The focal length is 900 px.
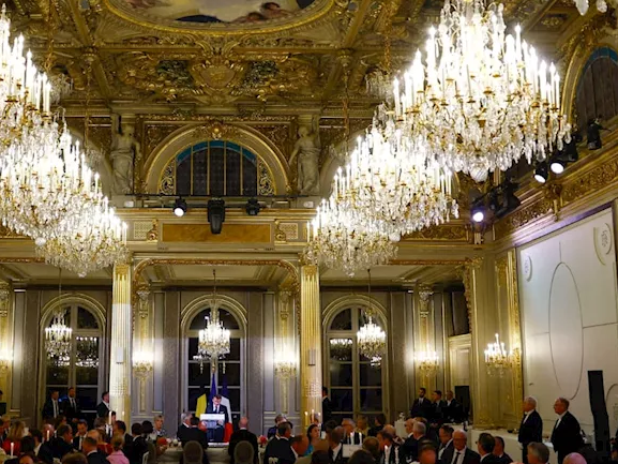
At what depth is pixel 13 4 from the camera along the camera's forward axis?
498 inches

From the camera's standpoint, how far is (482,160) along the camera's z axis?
902cm

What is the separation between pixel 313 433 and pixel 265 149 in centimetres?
741

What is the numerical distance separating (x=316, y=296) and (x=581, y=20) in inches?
283

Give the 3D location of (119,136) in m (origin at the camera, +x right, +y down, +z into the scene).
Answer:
(-3.83, -1.92, 17.76)

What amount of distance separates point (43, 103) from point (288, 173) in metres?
9.30

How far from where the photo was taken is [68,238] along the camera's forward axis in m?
13.3

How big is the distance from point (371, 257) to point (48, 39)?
6187mm

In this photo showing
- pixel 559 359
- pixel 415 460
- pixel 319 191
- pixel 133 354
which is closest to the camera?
pixel 415 460

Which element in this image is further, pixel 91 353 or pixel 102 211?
pixel 91 353

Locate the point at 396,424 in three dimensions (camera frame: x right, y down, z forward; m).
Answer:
(2.11, 4.73, 22.74)

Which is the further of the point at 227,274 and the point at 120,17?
the point at 227,274

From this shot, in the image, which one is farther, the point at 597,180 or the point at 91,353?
the point at 91,353

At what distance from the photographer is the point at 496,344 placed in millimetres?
17772

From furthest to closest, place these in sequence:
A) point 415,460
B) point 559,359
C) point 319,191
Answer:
1. point 319,191
2. point 559,359
3. point 415,460

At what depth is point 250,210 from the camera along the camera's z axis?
1728cm

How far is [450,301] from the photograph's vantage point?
24.7 metres

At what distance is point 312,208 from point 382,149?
6583mm

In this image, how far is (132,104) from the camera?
17618 millimetres

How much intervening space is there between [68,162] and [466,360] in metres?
14.5

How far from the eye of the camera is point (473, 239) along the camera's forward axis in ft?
60.4

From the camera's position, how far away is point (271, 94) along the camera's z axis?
685 inches

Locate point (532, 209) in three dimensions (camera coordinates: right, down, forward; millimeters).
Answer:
(3890, -411, 16346)
